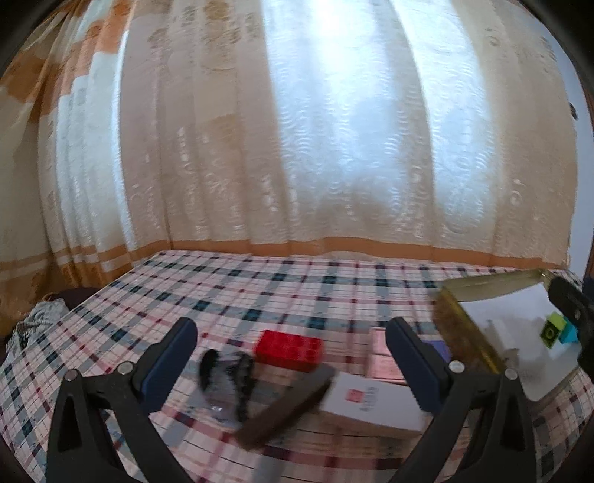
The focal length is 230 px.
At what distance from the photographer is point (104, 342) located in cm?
21.5

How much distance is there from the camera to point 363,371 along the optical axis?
0.190 metres

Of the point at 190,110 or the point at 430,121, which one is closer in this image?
the point at 430,121

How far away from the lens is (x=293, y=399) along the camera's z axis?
0.145 meters

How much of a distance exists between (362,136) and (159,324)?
0.441 meters

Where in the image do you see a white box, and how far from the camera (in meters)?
(371, 403), 0.132 meters

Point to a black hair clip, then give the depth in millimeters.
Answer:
(228, 378), 158 millimeters

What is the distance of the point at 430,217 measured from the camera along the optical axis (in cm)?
35.4

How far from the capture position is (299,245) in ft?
1.445

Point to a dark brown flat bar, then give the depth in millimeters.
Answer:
(286, 405), 141 millimeters

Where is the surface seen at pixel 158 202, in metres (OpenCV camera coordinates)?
(-0.324, -0.127, 0.479)

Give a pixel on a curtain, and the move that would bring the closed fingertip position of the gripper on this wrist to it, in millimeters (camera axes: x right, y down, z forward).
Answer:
(297, 130), offset (11, -241, 209)

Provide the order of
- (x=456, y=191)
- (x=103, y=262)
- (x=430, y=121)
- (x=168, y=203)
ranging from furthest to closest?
(x=103, y=262), (x=168, y=203), (x=456, y=191), (x=430, y=121)

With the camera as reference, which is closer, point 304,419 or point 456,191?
point 304,419

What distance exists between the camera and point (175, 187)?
45.2cm

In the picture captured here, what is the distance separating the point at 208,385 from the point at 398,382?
156 millimetres

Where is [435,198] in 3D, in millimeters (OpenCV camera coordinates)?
(259, -100, 339)

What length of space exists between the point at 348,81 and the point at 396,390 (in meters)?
0.459

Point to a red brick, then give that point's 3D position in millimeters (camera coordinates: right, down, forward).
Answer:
(288, 350), at (-2, 91, 202)

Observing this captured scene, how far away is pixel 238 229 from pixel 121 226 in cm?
36.7

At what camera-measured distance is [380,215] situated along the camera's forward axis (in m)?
0.386

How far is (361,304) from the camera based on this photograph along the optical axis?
0.294m
